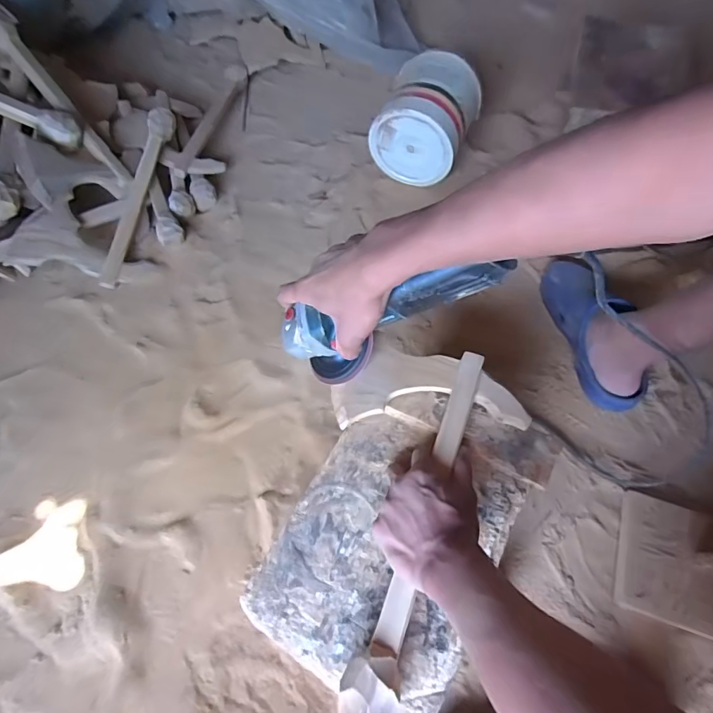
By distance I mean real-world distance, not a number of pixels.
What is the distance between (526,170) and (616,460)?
0.544 metres

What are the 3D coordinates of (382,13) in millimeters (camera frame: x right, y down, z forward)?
(62, -812, 1066)

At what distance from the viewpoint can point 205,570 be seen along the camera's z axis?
61.5 cm

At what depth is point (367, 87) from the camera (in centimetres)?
109.8

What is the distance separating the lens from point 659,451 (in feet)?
2.194

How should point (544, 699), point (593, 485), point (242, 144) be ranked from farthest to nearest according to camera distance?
point (242, 144) → point (593, 485) → point (544, 699)

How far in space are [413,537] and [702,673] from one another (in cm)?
43.6

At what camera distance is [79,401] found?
0.730 meters

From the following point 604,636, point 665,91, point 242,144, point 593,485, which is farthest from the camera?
point 242,144

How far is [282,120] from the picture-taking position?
106.3 cm

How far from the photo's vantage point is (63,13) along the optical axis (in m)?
1.063

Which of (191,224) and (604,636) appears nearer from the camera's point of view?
(604,636)

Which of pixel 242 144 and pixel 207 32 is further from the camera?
pixel 207 32

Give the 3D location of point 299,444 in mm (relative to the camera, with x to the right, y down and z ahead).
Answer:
(-88, 137, 697)

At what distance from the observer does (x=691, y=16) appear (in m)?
1.346

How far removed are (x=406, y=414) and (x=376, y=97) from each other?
88.4 centimetres

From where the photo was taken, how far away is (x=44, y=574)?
1.991 ft

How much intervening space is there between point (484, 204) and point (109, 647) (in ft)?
2.160

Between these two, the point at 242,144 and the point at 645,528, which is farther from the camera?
the point at 242,144

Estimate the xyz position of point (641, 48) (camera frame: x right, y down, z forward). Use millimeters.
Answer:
(574, -619, 907)

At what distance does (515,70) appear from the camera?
45.43 inches

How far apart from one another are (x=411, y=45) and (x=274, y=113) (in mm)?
372

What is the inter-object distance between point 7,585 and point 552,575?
718 millimetres
